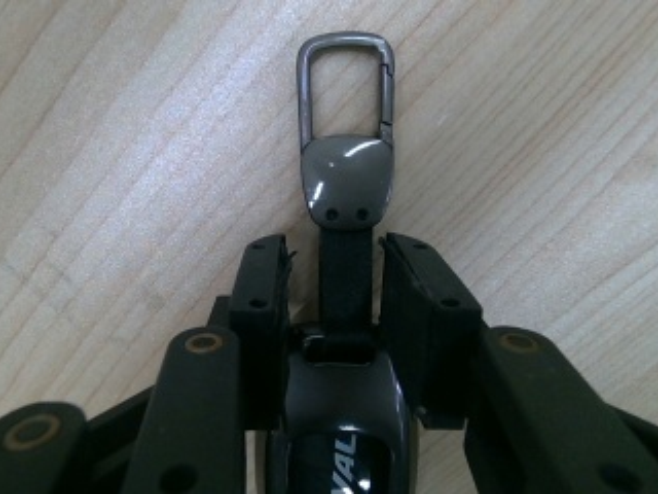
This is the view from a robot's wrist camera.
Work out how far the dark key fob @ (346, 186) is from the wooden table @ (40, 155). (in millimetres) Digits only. 77
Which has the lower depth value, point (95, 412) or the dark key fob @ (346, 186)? dark key fob @ (346, 186)
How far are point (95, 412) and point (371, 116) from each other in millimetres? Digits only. 112
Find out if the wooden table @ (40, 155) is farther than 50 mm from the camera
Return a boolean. True
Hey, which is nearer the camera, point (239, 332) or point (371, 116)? point (239, 332)
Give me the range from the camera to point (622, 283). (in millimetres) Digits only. 119
